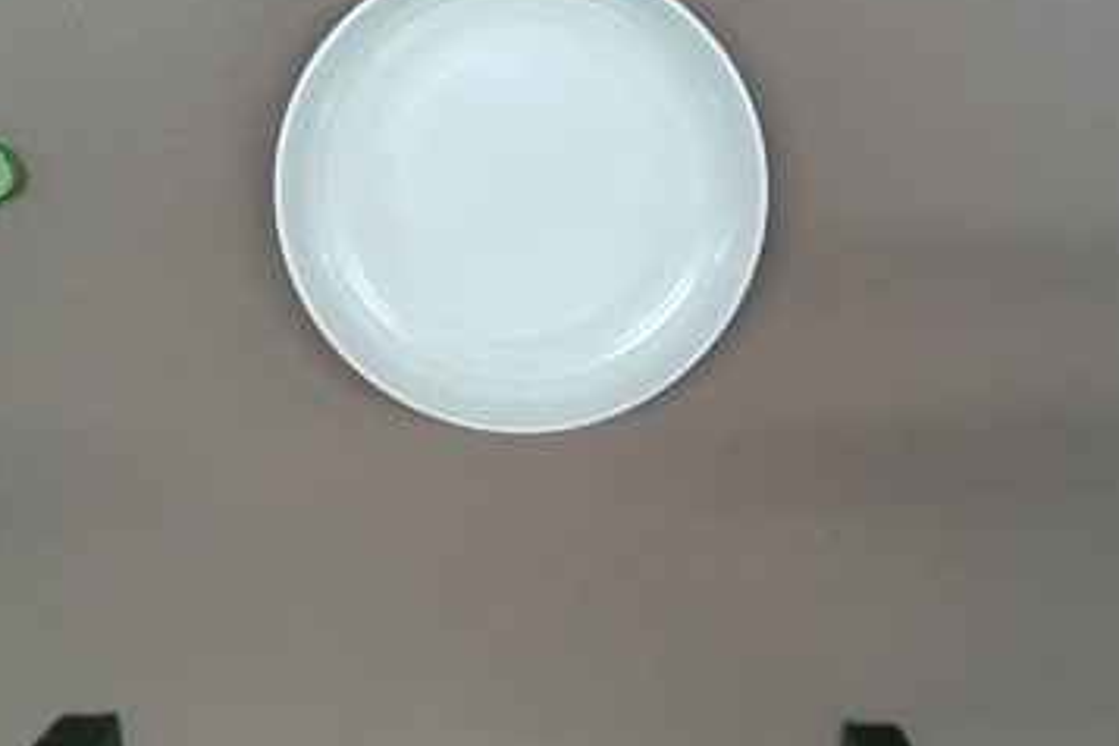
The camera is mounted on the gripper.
1. Verify: width of the beige plate seen at (518,186) > 8.1 cm?
Yes
2. Let me know the depth of the beige plate seen at (518,186). [centimeters]
50.6
